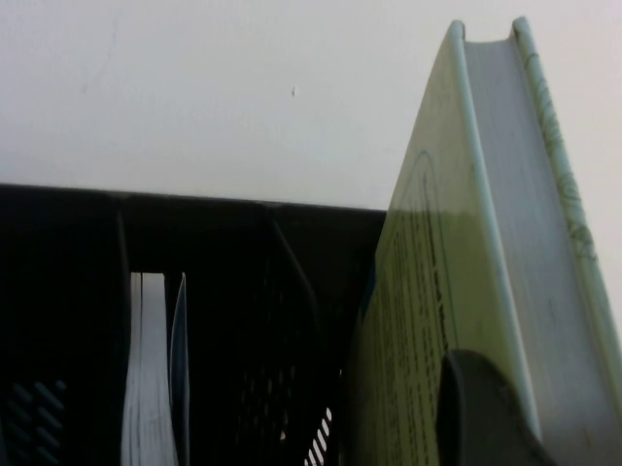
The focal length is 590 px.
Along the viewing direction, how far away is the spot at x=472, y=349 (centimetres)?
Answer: The spot at x=472, y=349 sits about 11.2 cm away.
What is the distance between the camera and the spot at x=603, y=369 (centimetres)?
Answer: The spot at x=603, y=369 sits about 9.7 cm away.
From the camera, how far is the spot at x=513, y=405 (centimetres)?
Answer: Estimated at 8.7 cm.
